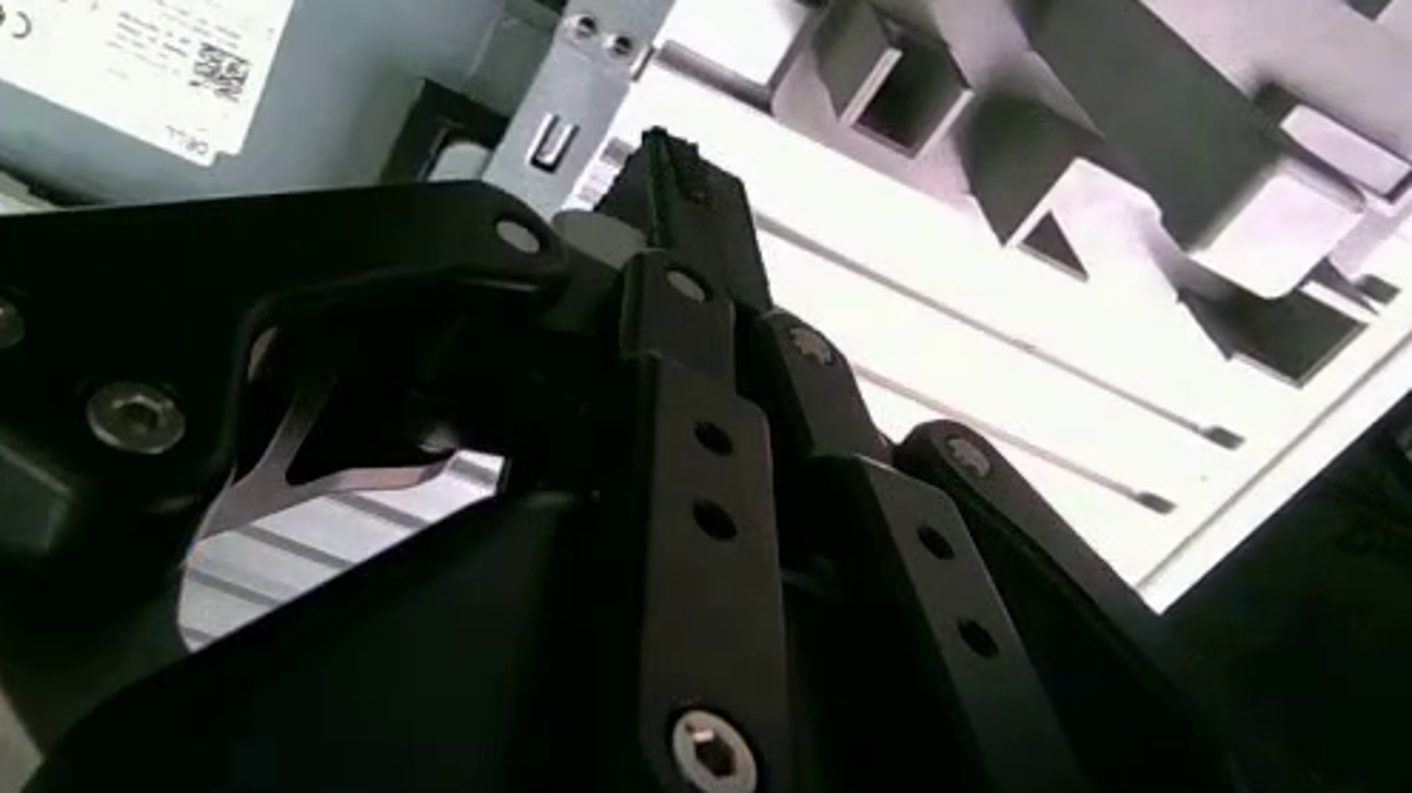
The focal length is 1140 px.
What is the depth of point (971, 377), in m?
0.437
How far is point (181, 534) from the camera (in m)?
0.076
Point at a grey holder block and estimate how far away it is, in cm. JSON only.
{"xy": [1253, 206], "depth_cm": 23.3}
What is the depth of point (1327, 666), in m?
1.639
